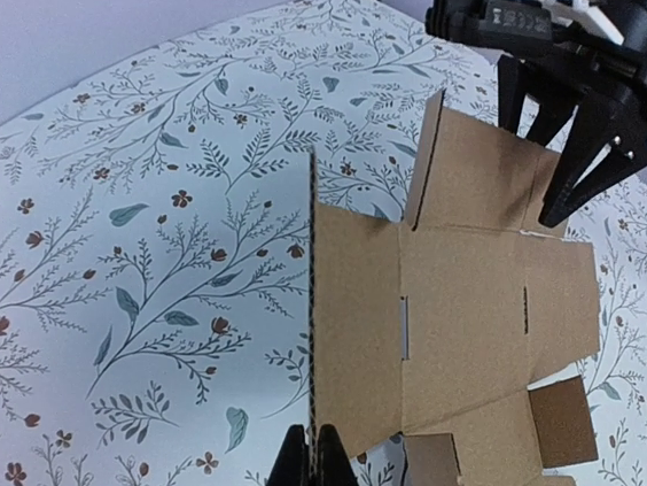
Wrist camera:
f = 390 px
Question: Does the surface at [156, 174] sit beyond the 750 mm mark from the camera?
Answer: No.

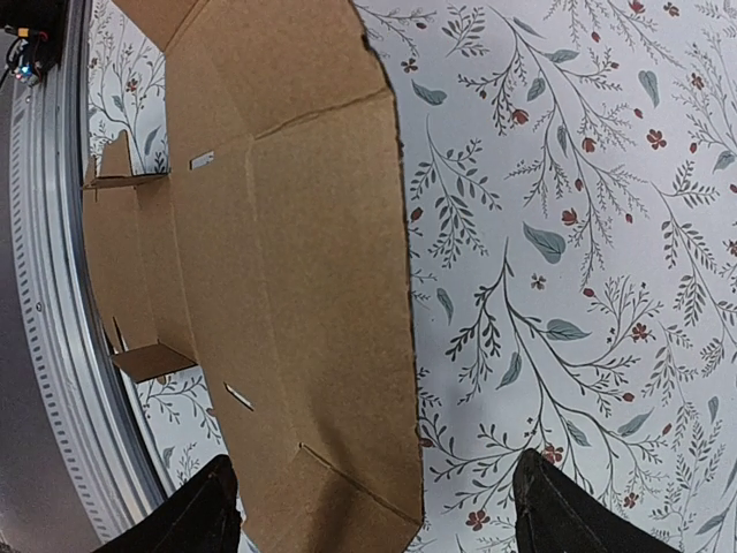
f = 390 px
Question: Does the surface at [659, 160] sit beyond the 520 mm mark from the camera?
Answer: No.

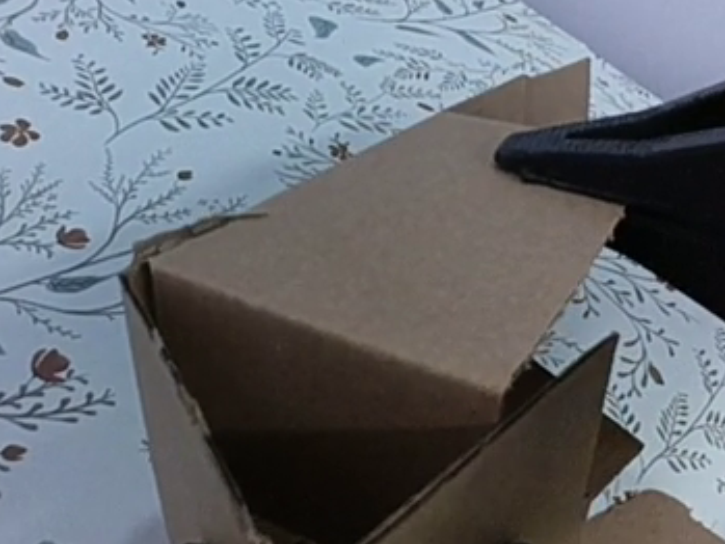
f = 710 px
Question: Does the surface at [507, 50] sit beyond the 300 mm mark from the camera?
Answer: Yes.

